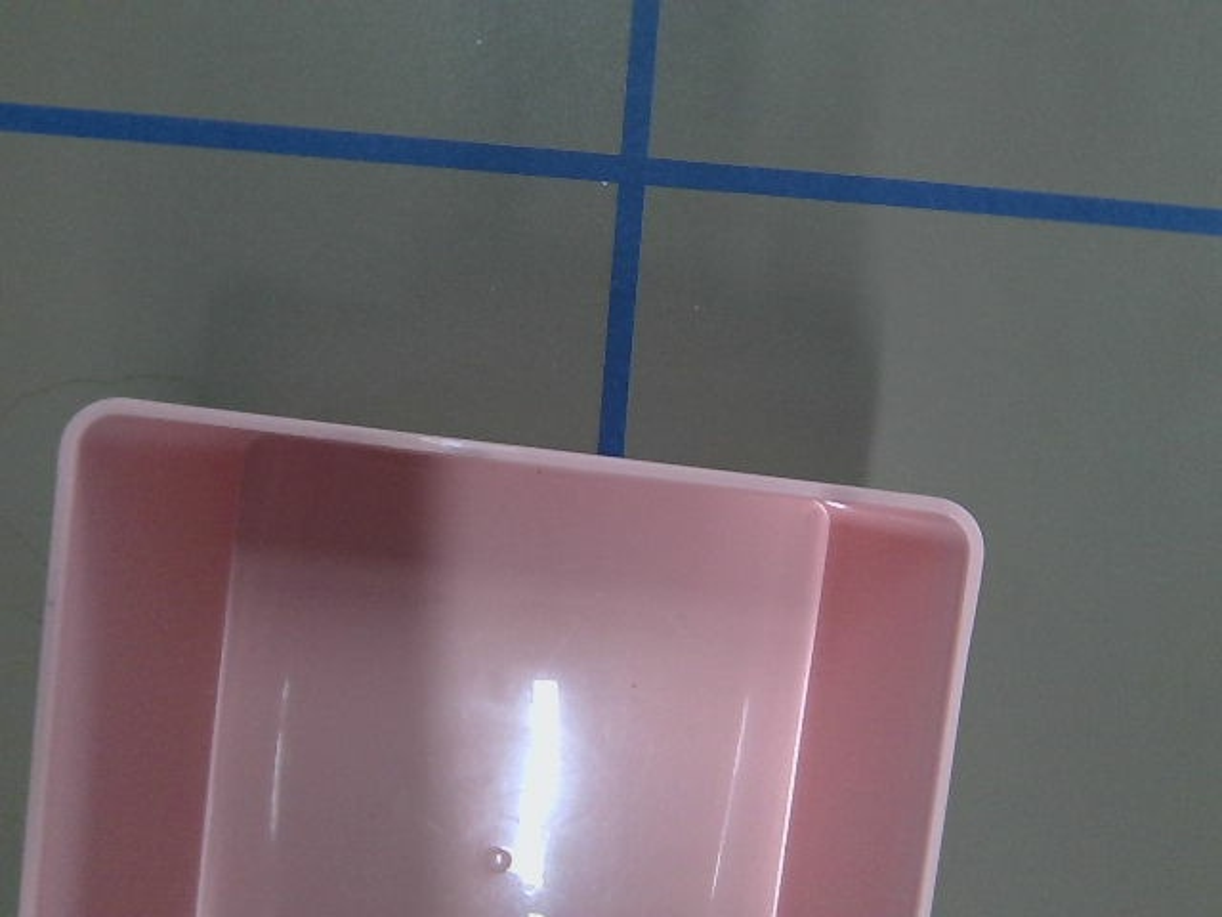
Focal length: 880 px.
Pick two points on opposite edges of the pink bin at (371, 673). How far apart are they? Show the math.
True size ≈ 24.4 cm
Opposite edges: (44, 655), (951, 738)
Size in pixels = sqrt((951 - 44)^2 + (738 - 655)^2) = 911 px
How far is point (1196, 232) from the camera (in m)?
0.340
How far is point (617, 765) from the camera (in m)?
0.337
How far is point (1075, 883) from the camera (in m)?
0.354
